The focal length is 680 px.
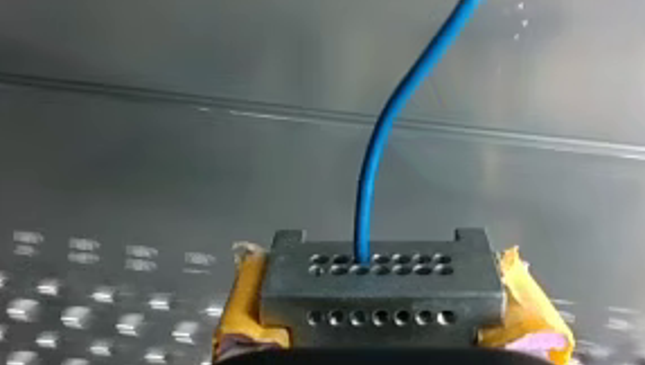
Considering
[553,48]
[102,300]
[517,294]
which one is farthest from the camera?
[102,300]

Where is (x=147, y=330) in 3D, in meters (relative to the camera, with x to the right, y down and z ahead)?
(-0.060, 0.051, 0.241)

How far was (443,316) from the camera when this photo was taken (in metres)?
0.114

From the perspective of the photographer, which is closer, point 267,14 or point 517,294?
point 517,294

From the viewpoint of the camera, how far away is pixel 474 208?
0.694ft

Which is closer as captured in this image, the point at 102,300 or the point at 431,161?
the point at 431,161

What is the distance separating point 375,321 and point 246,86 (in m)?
0.118

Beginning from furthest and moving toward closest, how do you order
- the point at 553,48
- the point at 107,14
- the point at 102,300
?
1. the point at 102,300
2. the point at 107,14
3. the point at 553,48

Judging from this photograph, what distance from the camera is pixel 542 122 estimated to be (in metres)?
0.202

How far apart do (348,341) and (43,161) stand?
0.509 ft

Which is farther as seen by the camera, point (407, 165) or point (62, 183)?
point (62, 183)

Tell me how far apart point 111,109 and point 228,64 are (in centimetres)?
4.2

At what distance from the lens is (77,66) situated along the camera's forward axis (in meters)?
0.224

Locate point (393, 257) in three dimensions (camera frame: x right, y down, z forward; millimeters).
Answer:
(13, 14, 124)

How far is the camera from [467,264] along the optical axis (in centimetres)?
12.1

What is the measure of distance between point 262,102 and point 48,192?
8.1cm

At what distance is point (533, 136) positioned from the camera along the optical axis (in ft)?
0.668

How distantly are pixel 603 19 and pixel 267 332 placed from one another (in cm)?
13.9

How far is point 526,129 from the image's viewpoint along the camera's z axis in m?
0.203

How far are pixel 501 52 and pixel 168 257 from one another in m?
0.128

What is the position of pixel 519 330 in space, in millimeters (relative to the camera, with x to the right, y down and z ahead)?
(33, 25, 112)

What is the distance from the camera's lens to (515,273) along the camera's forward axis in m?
0.125

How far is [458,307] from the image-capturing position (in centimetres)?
11.3
